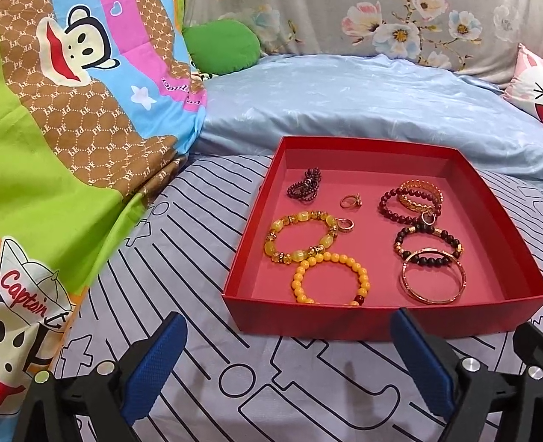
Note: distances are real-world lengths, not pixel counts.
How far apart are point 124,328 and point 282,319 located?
0.142 metres

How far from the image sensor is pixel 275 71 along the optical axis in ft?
2.620

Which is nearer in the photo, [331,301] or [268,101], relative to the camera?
[331,301]

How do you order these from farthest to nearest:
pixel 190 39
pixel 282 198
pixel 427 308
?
pixel 190 39
pixel 282 198
pixel 427 308

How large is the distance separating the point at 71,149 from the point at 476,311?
1.572ft

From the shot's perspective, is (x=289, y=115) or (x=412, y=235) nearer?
(x=412, y=235)

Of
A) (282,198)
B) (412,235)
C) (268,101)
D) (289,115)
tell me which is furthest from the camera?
(268,101)

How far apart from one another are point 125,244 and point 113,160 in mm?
156

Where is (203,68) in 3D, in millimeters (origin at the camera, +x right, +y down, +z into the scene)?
(-259, -568, 840)

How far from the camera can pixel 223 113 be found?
471 millimetres

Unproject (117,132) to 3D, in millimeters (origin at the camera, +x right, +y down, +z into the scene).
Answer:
(-250, -145, 358)

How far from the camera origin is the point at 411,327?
0.271 feet

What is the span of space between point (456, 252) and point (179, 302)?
0.256 meters

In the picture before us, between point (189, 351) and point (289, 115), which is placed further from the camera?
point (289, 115)

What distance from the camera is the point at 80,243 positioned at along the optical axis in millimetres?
251

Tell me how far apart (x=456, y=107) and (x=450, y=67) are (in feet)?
2.212

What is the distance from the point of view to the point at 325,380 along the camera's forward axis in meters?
0.147

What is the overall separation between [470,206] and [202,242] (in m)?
0.305

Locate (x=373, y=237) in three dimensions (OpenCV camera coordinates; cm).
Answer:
(9.7, 1.5, 24.0)

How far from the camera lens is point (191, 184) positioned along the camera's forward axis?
0.353 meters

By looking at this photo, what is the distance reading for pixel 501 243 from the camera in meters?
0.179

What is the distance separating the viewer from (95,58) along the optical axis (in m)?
0.337

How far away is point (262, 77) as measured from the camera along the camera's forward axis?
0.727m
